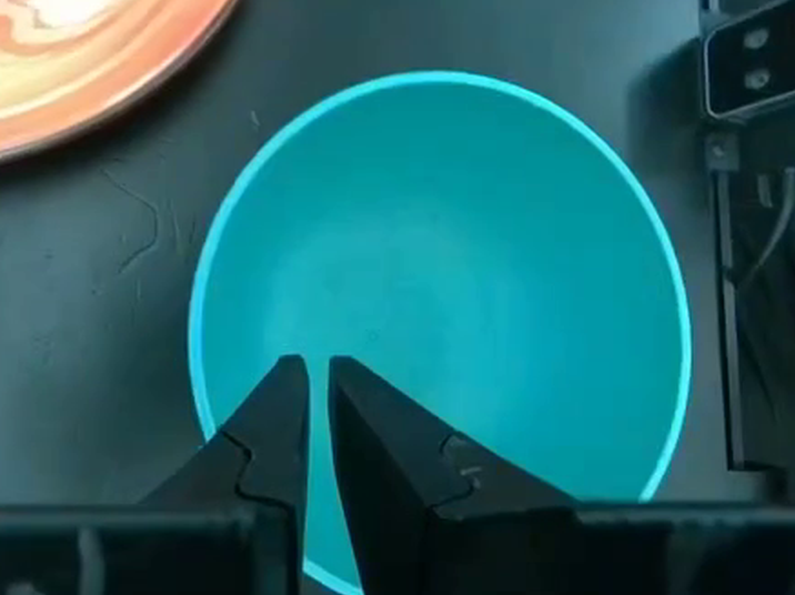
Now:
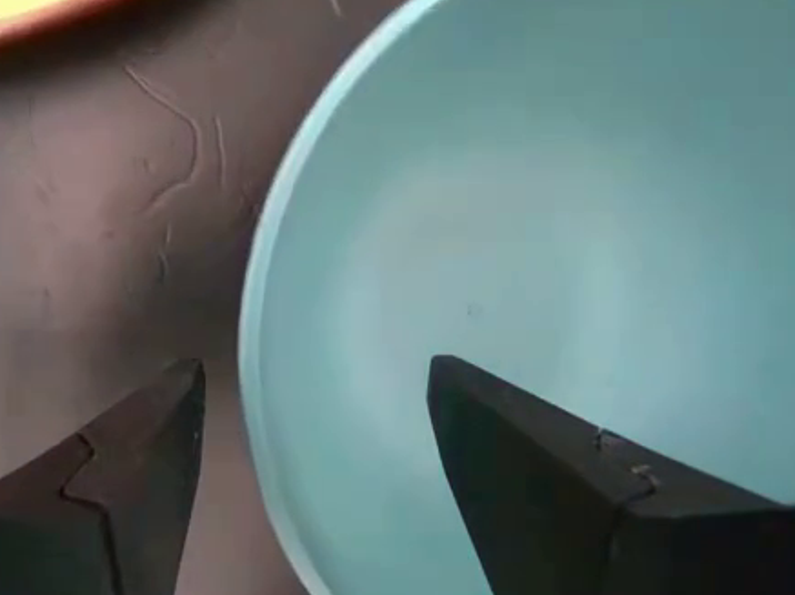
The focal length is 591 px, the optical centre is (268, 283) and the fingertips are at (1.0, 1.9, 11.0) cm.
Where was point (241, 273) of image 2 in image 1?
[186, 313]
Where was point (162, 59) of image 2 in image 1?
[128, 162]
